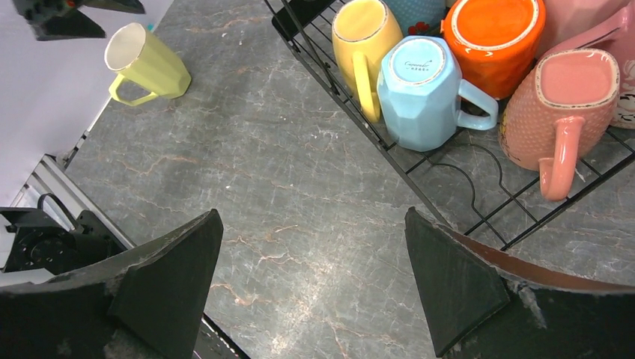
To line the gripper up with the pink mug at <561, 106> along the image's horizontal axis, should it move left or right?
Right.
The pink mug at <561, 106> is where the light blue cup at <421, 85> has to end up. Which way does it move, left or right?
Right.
